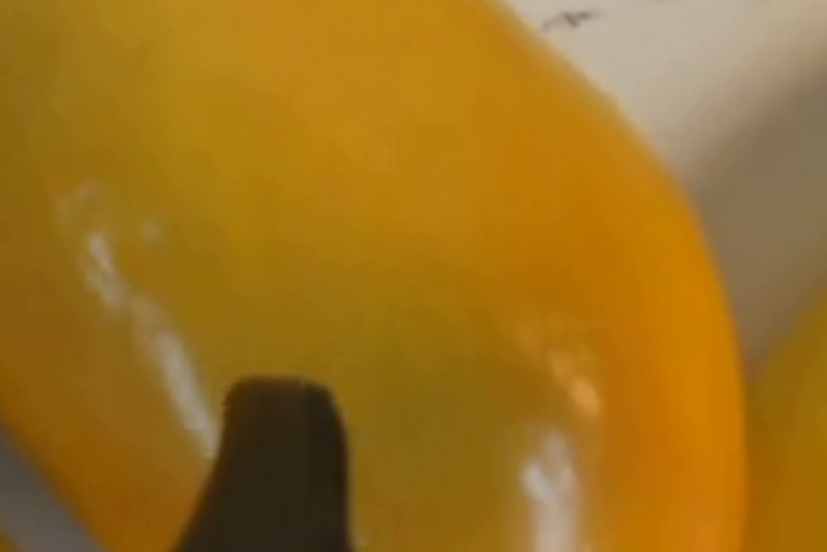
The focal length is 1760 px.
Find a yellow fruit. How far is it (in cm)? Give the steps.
Position in the image: (200, 127)
Endpoints: (52, 475), (521, 27)
Size in pixels = √((521 − 52)² + (475 − 27)²) = 649 px
Actual size ≈ 6.0 cm
Depth = focal length × actual size / size in pixels = 1760 × 6.0 / 649 = 16.3 cm
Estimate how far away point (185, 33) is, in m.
0.15
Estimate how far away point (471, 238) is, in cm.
15.0
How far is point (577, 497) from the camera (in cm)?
15.0
